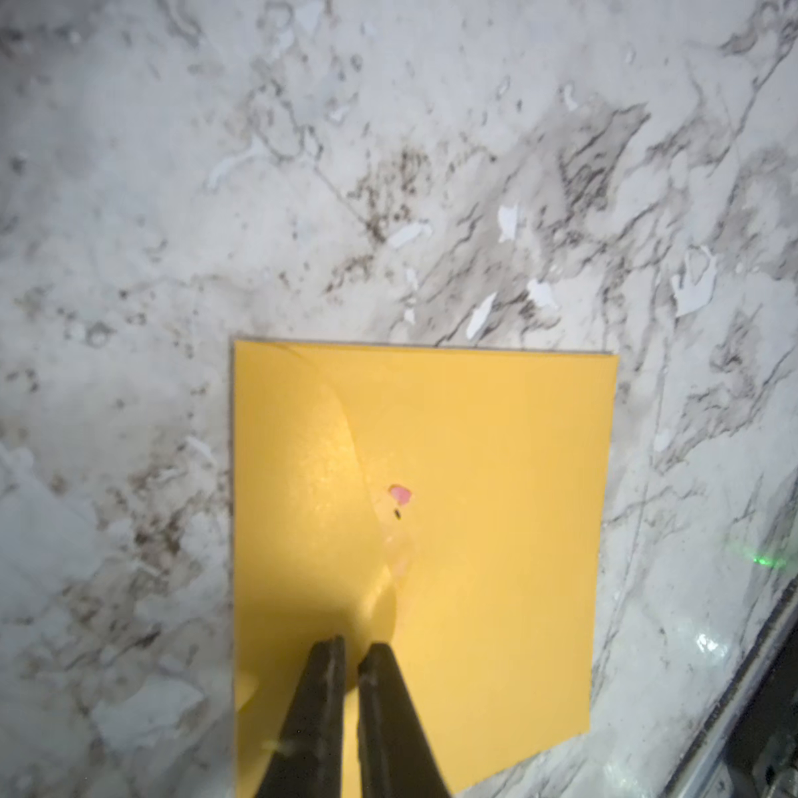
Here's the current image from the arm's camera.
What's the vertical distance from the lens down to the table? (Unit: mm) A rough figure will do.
roughly 77 millimetres

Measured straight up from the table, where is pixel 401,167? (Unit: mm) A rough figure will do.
roughly 0 millimetres

